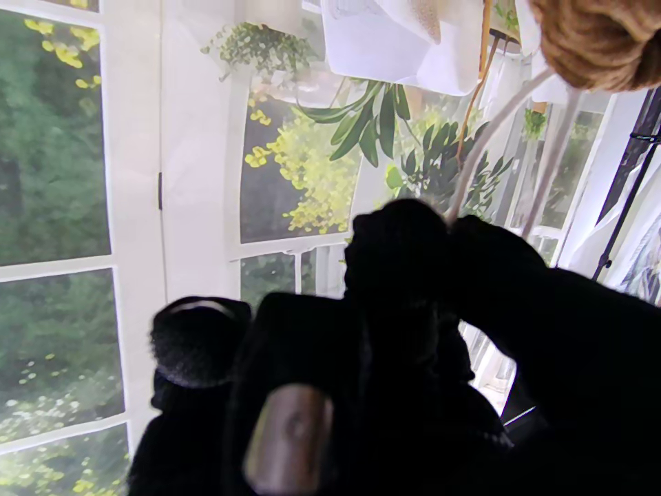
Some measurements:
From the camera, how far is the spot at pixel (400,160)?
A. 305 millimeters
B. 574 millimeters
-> B. 574 millimeters
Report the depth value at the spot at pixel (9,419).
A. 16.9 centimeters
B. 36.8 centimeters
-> B. 36.8 centimeters
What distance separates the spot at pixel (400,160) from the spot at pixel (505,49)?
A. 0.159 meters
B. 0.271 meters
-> B. 0.271 meters
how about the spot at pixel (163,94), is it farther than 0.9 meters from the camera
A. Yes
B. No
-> B. No
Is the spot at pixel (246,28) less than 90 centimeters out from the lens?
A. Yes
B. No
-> A. Yes
